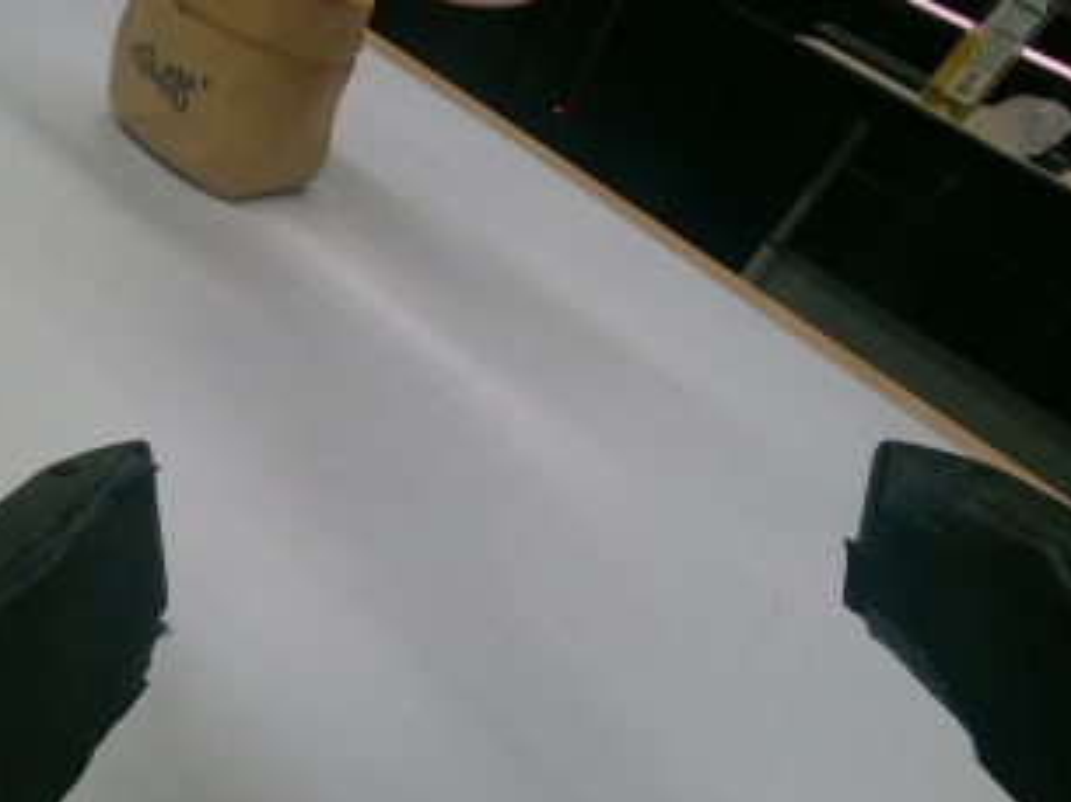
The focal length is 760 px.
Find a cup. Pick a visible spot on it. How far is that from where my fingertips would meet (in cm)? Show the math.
Where the fingertips would meet: at (503, 465), depth ≈ 11.2 cm
Cup: at (232, 85), depth ≈ 25.2 cm
Ahead = object depth - fingertip depth = 25.2 - 11.2 = 14.0 cm
Right of the fingertips ≈ -7.9 cm
Down from the fingertips ≈ -11.8 cm
Distance = √(ahead² + right² + down²) = √(14.0² + (-7.9)² + (-11.8)²) = 19.9 cm
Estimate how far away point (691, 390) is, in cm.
31.3
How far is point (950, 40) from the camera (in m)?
1.31
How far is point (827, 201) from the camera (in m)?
1.49
